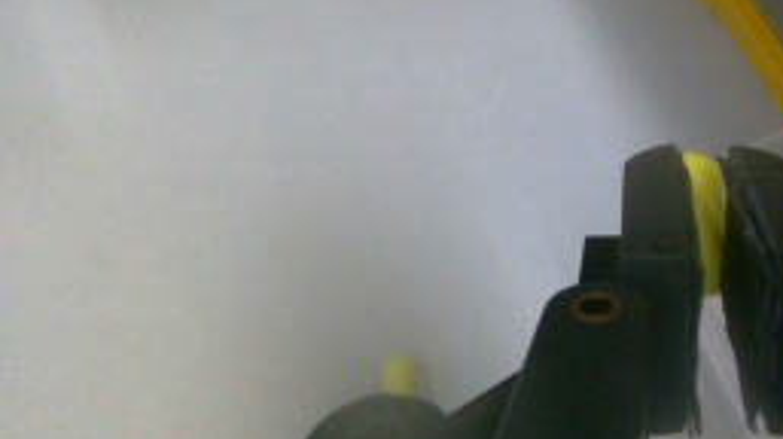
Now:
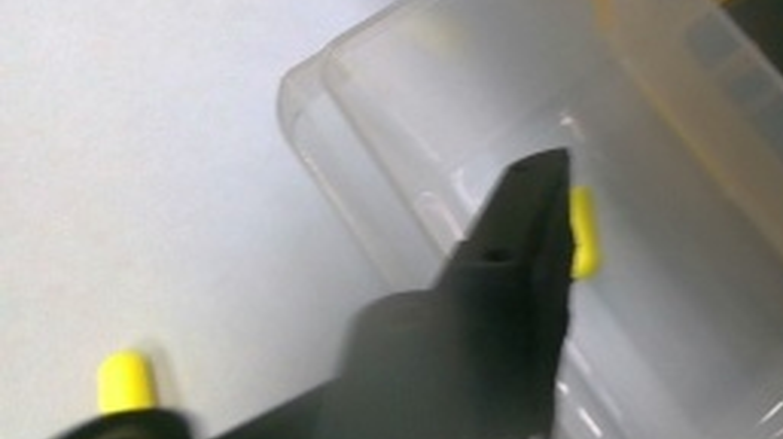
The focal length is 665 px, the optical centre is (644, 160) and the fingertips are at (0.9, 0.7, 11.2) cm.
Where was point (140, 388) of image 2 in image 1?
[407, 381]
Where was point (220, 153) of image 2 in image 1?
[491, 210]
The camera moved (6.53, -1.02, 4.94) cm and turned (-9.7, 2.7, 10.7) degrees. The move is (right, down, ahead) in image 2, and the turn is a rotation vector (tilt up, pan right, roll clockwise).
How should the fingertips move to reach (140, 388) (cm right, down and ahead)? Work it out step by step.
Match in image 1: (407, 381)
Lens distortion: small
With the camera's turn undone = (407, 381) rotated by (9.7, -2.7, -10.7) degrees = (417, 306)
Disparity in x = 417 − 140 = 277 px
Pixels from centre = 417 − 644 = -227 px
Depth = (focal length × move right − pixels from centre × move ahead) ÷ disparity = (665 × 6.53 − (-227) × 4.94) ÷ 277 = (4342.45 − (-1121.38)) ÷ 277 = 5463.83 ÷ 277 = 19.7 cm
Right of the camera ≈ -15.1 cm
Down from the camera ≈ 6.8 cm
Offset = (right, down, depth) − fingertips = (-15.1, 6.8, 19.7) − (0.9, 0.7, 11.2) = (-16.0, 6.1, 8.5) cm
If I closed now, would that point be between the fingertips? no
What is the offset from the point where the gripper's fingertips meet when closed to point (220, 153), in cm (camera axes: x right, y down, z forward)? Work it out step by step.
Match in image 1: (491, 210)
Lens distortion: small
With the camera's turn undone = (491, 210) rotated by (9.7, -2.7, -10.7) degrees = (460, 129)
Disparity in x = 460 − 220 = 240 px
Pixels from centre = 460 − 644 = -184 px
Depth = (focal length × move right − pixels from centre × move ahead) ÷ disparity = (665 × 6.53 − (-184) × 4.94) ÷ 240 = (4342.45 − (-908.96)) ÷ 240 = 5251.41 ÷ 240 = 21.9 cm
Right of the camera = (x − centre x) × depth ÷ focal length = (220 − 644) × 21.9 ÷ 665 = -14.0 cm
Down from the camera = (y − centre y) × depth ÷ focal length = (153 − 160) × 21.9 ÷ 665 = -0.2 cm
Offset = (right, down, depth) − fingertips = (-14.0, -0.2, 21.9) − (0.9, 0.7, 11.2) = (-14.9, -0.9, 10.7) cm
If I closed now, would that point be between the fingertips? no
